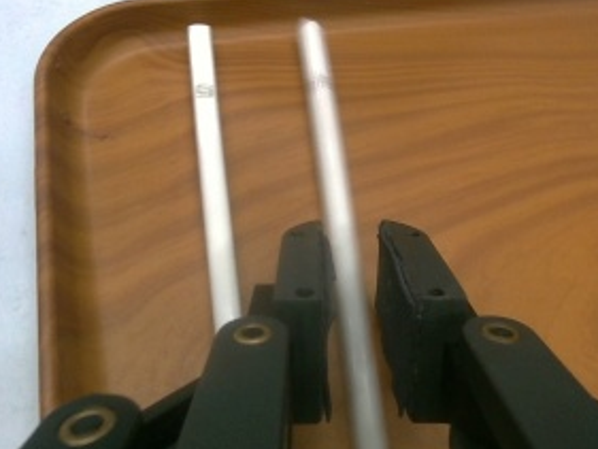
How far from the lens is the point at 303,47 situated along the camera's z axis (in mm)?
154

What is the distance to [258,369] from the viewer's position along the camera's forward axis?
62 millimetres

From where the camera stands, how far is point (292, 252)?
0.290ft

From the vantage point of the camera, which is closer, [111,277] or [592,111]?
[111,277]

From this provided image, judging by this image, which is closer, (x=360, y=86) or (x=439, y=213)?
(x=439, y=213)

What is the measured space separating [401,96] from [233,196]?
0.068 m

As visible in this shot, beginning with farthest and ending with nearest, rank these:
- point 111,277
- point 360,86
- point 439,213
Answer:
point 360,86
point 439,213
point 111,277

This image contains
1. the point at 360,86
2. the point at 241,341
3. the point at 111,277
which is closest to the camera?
the point at 241,341

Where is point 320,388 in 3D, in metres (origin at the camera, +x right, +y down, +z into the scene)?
(0.003, 0.026, 0.074)

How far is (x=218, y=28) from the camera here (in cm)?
15.6

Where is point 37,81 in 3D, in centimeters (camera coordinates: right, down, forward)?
(-7.0, -3.8, 12.5)

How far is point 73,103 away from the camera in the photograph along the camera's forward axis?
133 mm

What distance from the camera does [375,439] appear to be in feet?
0.290

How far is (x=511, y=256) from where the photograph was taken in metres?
0.126

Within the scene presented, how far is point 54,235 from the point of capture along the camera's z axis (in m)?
0.105

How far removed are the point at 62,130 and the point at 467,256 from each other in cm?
11.4

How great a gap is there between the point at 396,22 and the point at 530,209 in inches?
3.36

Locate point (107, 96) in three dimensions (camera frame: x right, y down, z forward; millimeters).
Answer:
(-57, -38, 138)

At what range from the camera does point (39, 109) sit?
0.121m

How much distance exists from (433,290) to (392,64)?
109mm

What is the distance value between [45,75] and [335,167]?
83 millimetres

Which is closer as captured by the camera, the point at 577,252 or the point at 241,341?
the point at 241,341
